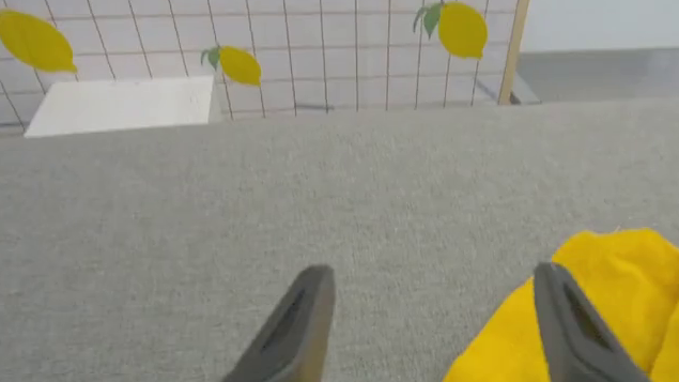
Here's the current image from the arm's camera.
> When you look at this photo, can you tell me which of the two, the spot at pixel [505, 270] or the spot at pixel [421, 344], is positioned farther away from the camera that took it? Reply in plain English.
In terms of distance to the camera, between the spot at pixel [505, 270] and the spot at pixel [421, 344] the larger belongs to the spot at pixel [505, 270].
> Tell me: the spot at pixel [559, 1] or the spot at pixel [558, 183], which is nearer the camera? Reply in plain English.
Comparing the spot at pixel [559, 1] with the spot at pixel [558, 183], the nearer to the camera is the spot at pixel [558, 183].
> Report the point-to-point distance between the spot at pixel [629, 56] and the spot at pixel [401, 149]. Give it in millimetres. No need to be exact. Reply in plain English.
Measured point to point, the spot at pixel [629, 56] and the spot at pixel [401, 149] are 1042 millimetres apart.
> Tell me the distance between the spot at pixel [421, 344] and the spot at pixel [558, 183]. Give it in millimetres. No need to be exact. Reply in plain English.
The real-world distance between the spot at pixel [421, 344] and the spot at pixel [558, 183] is approximately 131 millimetres.
> does the spot at pixel [629, 56] sit closer to the lens than the spot at pixel [147, 41] does
Return a boolean.
false
> What's the spatial distance between the spot at pixel [559, 1] and the spot at pixel [147, 41]? Give it in millimetres. No need to be exact. Reply in plain English.
In the real scene, the spot at pixel [559, 1] and the spot at pixel [147, 41] are separated by 738 millimetres, point to point.
> In this picture, how far from the camera is the spot at pixel [401, 149]? Give it in millimetres. No need to be exact. Reply in plain English.
The distance from the camera to the spot at pixel [401, 149] comes out to 294 millimetres.
